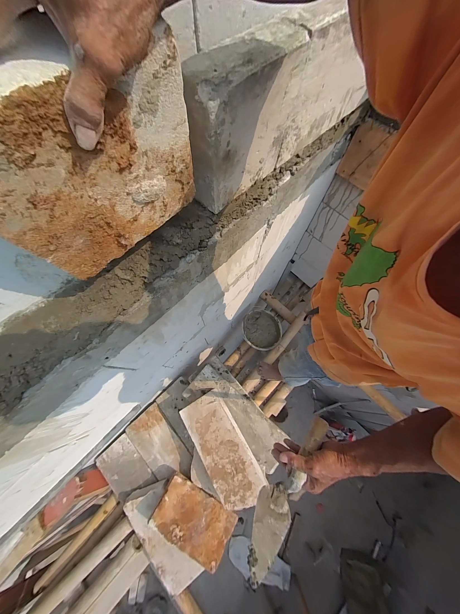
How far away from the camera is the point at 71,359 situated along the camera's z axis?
374 mm

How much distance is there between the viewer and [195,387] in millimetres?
1097

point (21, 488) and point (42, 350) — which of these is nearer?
point (42, 350)

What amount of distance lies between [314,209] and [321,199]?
5.9 cm

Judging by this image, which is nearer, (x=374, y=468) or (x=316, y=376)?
(x=374, y=468)

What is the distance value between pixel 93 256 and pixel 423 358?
0.412 metres

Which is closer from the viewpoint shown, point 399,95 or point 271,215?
point 399,95

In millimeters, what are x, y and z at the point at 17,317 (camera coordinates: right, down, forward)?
(-370, 19, 351)

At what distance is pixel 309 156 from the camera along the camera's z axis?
55.7 cm

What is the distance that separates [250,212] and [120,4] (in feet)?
1.310

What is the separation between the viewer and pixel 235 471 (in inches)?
35.76

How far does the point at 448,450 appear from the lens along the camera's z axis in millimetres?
273

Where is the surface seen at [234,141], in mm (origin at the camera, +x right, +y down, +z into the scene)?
(7, -270, 331)

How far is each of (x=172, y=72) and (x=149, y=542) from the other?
1651mm

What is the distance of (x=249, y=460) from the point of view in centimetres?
91.7

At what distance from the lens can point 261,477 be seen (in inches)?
35.80

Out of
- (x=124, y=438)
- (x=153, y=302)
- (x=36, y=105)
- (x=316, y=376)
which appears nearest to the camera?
(x=36, y=105)

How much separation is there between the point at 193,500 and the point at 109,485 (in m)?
0.505

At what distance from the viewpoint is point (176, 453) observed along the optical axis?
111.2cm

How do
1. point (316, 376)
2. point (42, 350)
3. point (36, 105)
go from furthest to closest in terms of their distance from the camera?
1. point (316, 376)
2. point (42, 350)
3. point (36, 105)

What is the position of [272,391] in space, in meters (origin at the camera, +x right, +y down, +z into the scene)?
(0.271, 0.539, 1.283)

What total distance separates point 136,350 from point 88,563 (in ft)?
4.709

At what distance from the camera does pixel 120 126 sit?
0.193 metres
